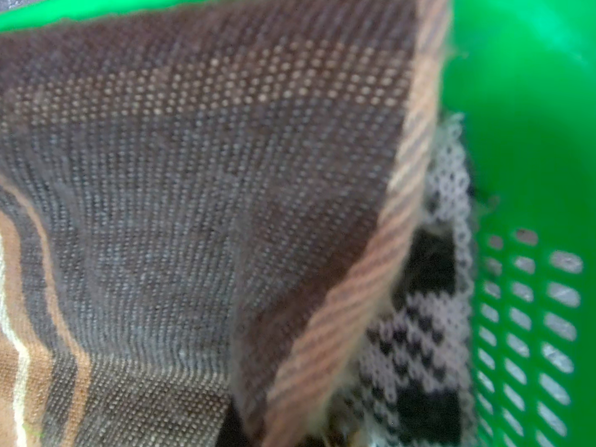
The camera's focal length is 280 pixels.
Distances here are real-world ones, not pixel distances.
The distance from point <265, 386> to point <86, 237> is 7 centimeters.
Point <115, 380> sits 11 centimeters from the camera.
Point <175, 32> appears at a camera distance of 6 centimeters.
Looking through the camera, point <265, 386> is about 7 centimeters away.
Point <126, 120> lies at a distance from point <568, 271> of about 11 centimeters.
Point <115, 380> and point <185, 108> are 11 centimeters apart.
